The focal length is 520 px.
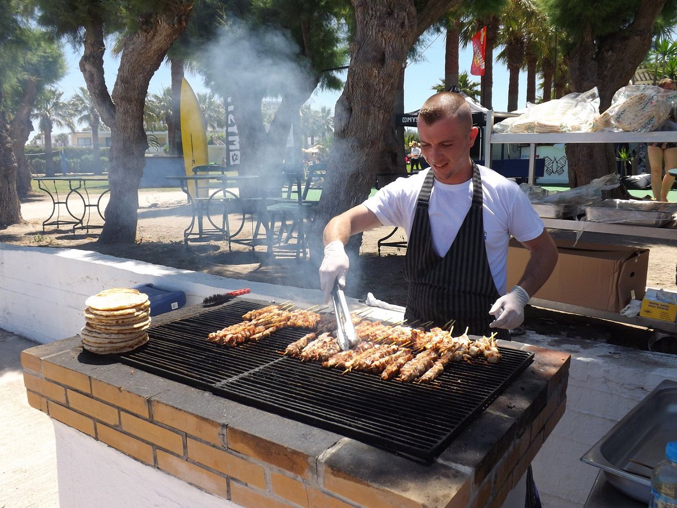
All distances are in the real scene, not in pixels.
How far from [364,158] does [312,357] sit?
4.24 metres

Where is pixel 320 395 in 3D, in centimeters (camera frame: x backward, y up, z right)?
(-196, -53, -7)

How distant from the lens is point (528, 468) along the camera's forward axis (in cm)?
244

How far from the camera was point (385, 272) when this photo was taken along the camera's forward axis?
717 cm

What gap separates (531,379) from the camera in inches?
83.0

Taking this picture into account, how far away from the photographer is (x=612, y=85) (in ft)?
30.9

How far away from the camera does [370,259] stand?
8.06 metres

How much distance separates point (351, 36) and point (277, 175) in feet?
10.9

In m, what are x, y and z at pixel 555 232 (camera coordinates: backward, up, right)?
(-6.02, 0.25, 2.49)

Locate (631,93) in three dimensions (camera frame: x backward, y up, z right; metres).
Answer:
(-3.68, 1.13, 2.06)

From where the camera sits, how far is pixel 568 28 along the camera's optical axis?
9.42 m

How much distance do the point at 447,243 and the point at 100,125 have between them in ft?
285

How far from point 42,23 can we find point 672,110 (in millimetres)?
9989

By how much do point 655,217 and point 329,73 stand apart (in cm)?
954

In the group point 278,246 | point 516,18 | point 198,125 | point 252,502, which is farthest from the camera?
point 516,18

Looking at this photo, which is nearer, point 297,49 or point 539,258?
point 539,258

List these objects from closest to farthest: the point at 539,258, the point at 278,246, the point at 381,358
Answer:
the point at 381,358
the point at 539,258
the point at 278,246

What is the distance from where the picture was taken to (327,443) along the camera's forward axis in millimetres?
1662

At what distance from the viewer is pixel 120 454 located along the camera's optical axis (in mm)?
2398

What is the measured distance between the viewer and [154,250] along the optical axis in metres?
8.93

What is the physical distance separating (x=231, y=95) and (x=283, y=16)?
296 cm

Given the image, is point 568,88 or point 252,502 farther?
point 568,88
